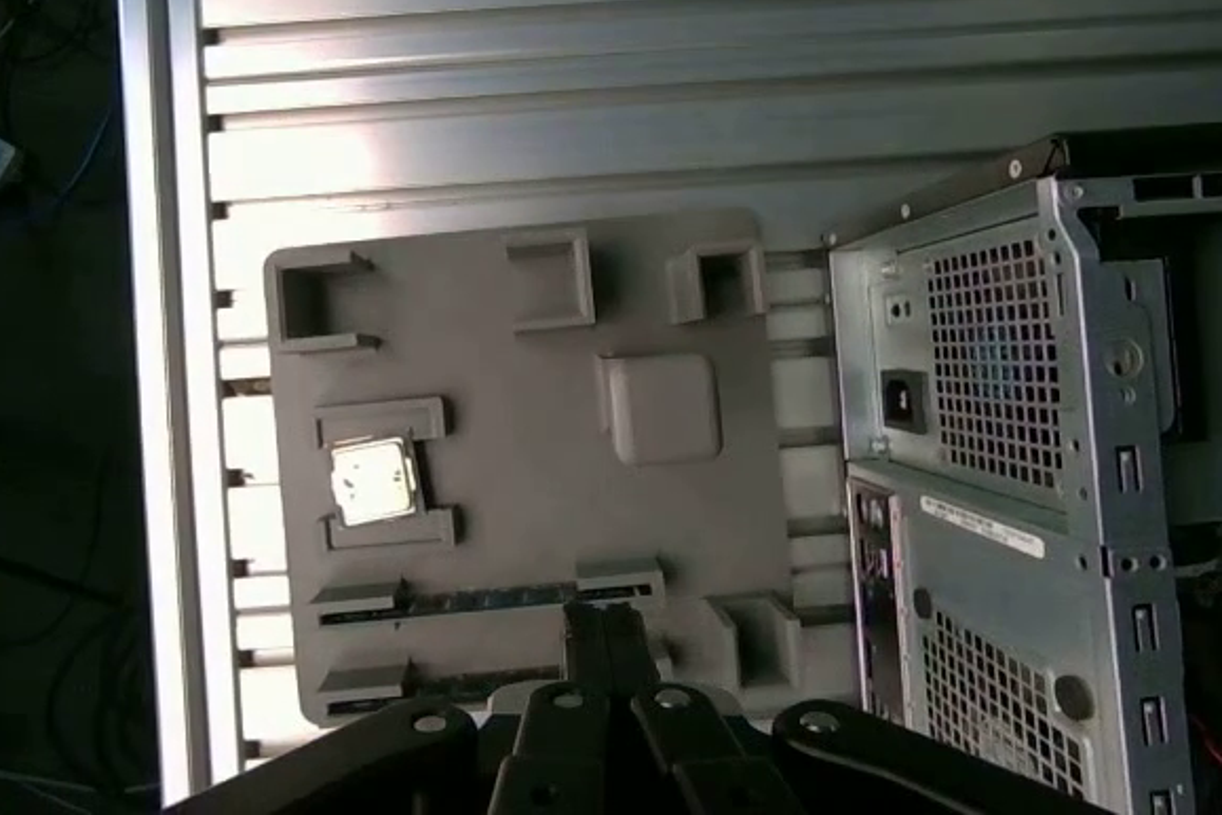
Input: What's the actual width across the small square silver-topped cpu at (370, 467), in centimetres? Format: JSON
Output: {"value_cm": 3.4}
